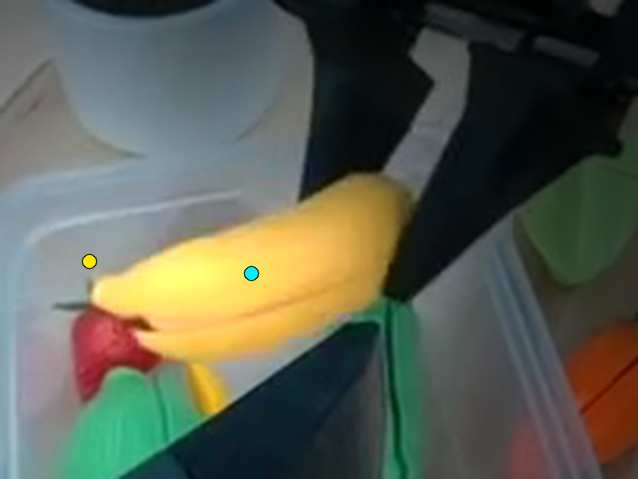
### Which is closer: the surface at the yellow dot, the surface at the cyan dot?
That's the surface at the cyan dot.

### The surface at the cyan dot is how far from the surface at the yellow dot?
Close to 5.2 inches.

